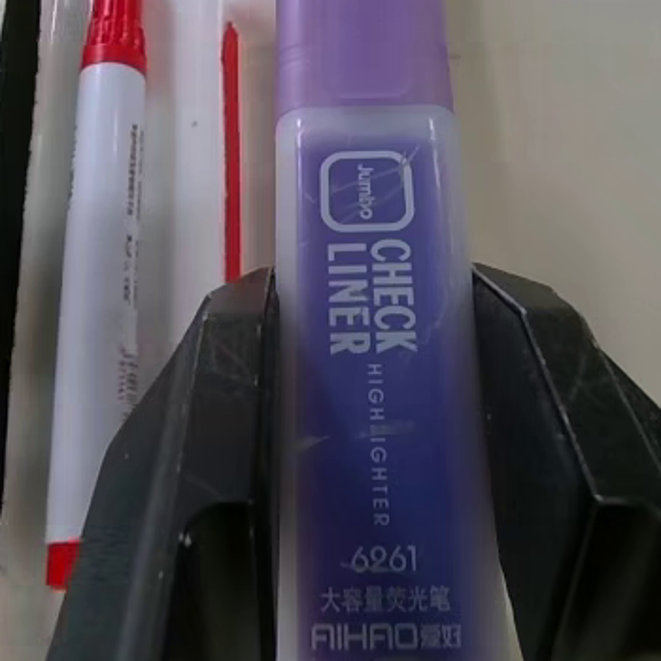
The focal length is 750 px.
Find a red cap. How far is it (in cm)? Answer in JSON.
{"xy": [114, 27], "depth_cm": 14.7}
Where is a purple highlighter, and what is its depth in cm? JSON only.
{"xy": [391, 575], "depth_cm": 7.7}
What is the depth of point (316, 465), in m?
0.080
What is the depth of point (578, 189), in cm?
13.1
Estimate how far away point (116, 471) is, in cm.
6.6
